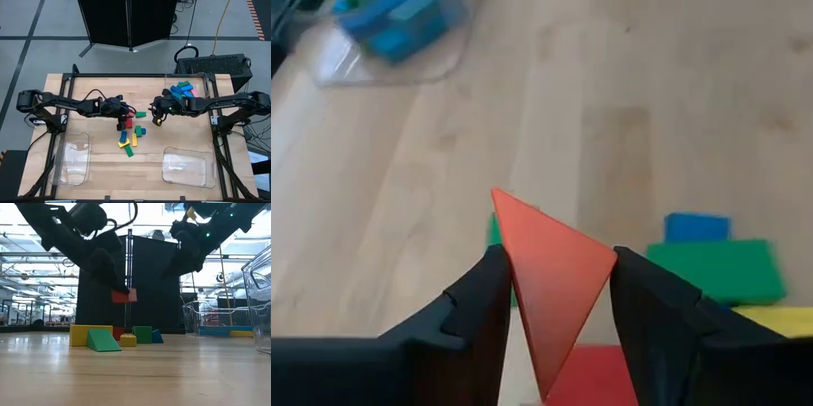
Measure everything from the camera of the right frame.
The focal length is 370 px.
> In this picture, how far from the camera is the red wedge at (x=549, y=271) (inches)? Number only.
3.8
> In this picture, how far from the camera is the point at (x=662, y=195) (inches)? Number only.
9.2
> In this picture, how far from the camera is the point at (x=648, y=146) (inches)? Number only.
10.0
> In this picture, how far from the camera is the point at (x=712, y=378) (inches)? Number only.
2.2
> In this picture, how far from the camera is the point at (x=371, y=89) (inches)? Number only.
12.4
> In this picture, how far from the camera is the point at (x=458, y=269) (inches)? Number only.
8.7
